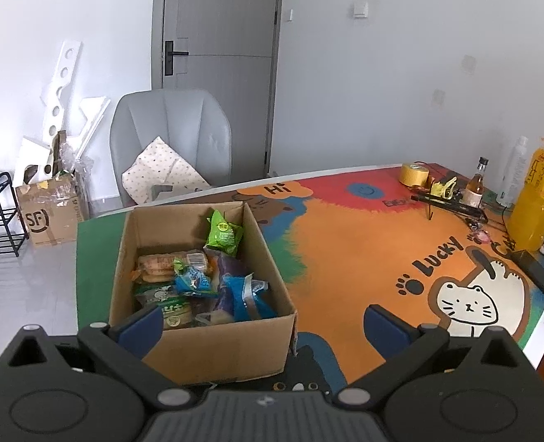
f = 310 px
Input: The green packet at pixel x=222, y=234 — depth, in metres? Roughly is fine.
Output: 0.38 metres.
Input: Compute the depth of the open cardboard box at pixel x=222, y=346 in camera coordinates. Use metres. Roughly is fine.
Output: 0.24 metres.
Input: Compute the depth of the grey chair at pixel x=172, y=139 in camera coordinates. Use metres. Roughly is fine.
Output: 1.14 metres.
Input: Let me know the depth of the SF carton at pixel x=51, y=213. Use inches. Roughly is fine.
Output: 57 inches.
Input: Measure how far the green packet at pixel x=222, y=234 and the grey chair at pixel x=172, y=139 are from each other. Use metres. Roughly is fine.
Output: 0.90 metres.
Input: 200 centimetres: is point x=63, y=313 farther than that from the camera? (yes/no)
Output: No.
